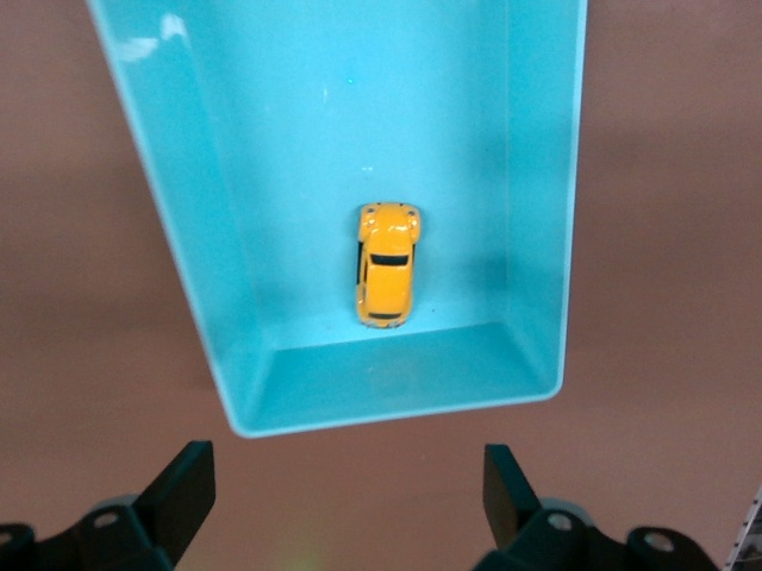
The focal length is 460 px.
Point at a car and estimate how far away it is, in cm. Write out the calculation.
Position in the image: (389, 225)
Opposite edges: (385, 328), (391, 203)
Apparent size = √((391 - 385)² + (328 - 203)²) = 125 px
Actual size ≈ 10.4 cm
Distance = focal length · actual size / apparent size = 460 · 10.4 / 125 = 38.3 cm
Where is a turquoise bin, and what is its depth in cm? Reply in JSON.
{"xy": [281, 113], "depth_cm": 33.6}
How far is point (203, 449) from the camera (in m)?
0.14
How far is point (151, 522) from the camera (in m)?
0.11
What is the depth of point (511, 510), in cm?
11.6
